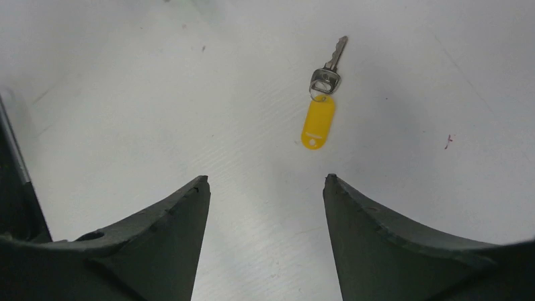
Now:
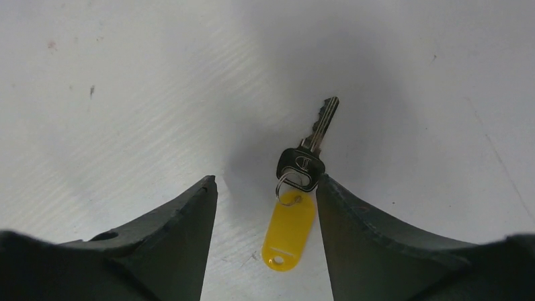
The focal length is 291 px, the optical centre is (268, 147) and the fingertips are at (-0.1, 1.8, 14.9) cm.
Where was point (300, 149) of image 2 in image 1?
[324, 68]
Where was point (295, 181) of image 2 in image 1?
[322, 88]
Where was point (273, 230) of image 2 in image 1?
[309, 121]
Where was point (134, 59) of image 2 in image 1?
[228, 28]
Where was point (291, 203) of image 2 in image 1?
[320, 100]
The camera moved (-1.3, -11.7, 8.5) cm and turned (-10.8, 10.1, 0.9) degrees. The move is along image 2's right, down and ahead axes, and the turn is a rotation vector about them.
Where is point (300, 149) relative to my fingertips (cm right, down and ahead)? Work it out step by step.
Match in image 1: (324, 68)
Lens distortion: small
With the camera's turn undone = (324, 68) rotated by (10.8, -10.1, -0.9) degrees = (272, 7)
Parallax in y = 7 - 149 = -142 px
Pixels from centre = 7 - 147 = -140 px
Depth = (focal length * move down - pixels from centre * move ahead) / parallax = (291 * (-11.7) - (-140) * 8.5) / (-142) = (-3404.7 - (-1190)) / (-142) = -2214.7 / (-142) = 15.6 cm
Right of the camera = (x - centre x) * depth / focal length = (300 - 268) * 15.6 / 291 = 1.7 cm
Down from the camera = (y - centre y) * depth / focal length = (149 - 147) * 15.6 / 291 = 0.1 cm
Offset = (right, down, depth) - fingertips = (1.7, 0.1, 15.6) - (-0.1, 1.8, 14.9) = (1.8, -1.7, 0.7) cm
Between the fingers? no
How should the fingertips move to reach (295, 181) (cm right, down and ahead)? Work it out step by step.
Match in image 1: (322, 88)
Lens distortion: small
With the camera's turn undone = (322, 88) rotated by (10.8, -10.1, -0.9) degrees = (270, 29)
Parallax in y = 29 - 181 = -152 px
Pixels from centre = 29 - 147 = -118 px
Depth = (focal length * move down - pixels from centre * move ahead) / parallax = (291 * (-11.7) - (-118) * 8.5) / (-152) = (-3404.7 - (-1003)) / (-152) = -2401.7 / (-152) = 15.8 cm
Right of the camera = (x - centre x) * depth / focal length = (295 - 268) * 15.8 / 291 = 1.5 cm
Down from the camera = (y - centre y) * depth / focal length = (181 - 147) * 15.8 / 291 = 1.8 cm
Offset = (right, down, depth) - fingertips = (1.5, 1.8, 15.8) - (-0.1, 1.8, 14.9) = (1.6, 0.0, 0.9) cm
Between the fingers? maybe
